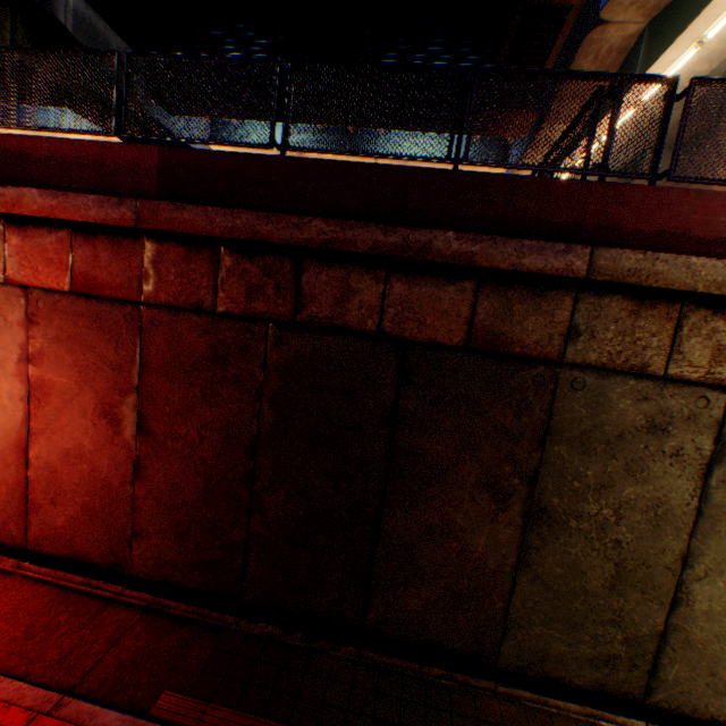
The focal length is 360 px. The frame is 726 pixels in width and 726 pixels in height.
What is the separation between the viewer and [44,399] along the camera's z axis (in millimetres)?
6004

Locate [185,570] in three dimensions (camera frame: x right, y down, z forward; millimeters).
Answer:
(-2923, 3409, 5977)

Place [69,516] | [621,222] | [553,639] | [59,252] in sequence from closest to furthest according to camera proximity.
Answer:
[621,222] < [553,639] < [59,252] < [69,516]

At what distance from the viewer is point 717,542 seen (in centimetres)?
471

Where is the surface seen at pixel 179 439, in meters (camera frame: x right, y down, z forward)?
(-2.88, 1.21, 5.71)

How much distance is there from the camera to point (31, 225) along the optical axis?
18.4ft

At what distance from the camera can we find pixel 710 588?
4789mm

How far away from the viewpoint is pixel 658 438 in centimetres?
468

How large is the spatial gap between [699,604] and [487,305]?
4.88 metres

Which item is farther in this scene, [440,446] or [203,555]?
[203,555]

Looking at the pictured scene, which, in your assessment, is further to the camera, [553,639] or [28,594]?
[28,594]

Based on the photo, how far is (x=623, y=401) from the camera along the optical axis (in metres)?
4.67

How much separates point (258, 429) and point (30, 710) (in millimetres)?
4096

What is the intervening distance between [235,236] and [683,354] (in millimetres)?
5936

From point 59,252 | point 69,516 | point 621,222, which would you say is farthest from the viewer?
point 69,516

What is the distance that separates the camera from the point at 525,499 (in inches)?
198

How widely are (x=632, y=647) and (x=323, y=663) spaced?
4363 mm

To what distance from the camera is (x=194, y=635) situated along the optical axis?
5.54 meters

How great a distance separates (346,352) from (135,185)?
4.10 metres

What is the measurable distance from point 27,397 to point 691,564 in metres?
10.2

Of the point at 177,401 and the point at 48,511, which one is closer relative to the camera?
the point at 177,401

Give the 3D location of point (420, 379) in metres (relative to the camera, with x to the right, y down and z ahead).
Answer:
(0.79, 0.23, 5.02)

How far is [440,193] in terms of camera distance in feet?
15.9
